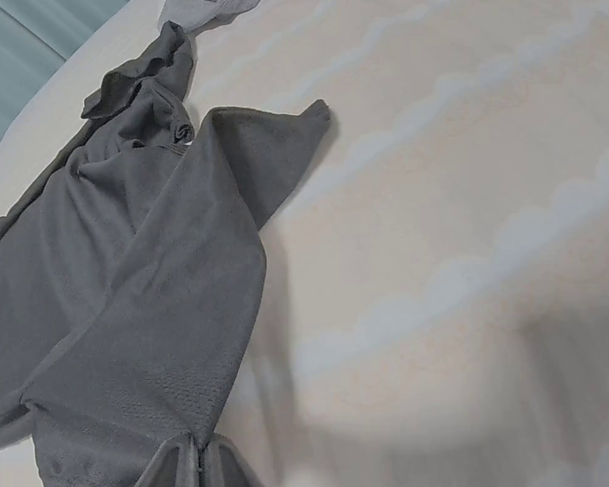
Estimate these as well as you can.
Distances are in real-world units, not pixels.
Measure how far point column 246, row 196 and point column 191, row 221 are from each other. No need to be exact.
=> 0.03 m.
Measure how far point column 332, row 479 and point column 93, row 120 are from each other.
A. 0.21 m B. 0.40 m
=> B
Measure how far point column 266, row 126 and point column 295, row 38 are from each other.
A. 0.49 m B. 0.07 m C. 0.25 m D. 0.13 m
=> D
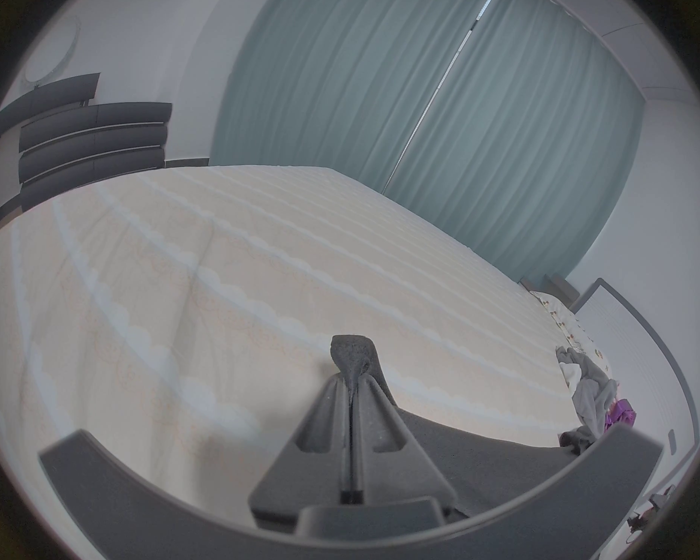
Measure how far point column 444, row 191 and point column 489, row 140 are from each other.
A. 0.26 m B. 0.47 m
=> B
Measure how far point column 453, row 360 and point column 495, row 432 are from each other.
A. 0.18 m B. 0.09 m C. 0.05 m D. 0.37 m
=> B
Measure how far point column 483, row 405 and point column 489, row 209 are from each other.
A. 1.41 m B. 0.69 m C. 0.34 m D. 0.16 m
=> A
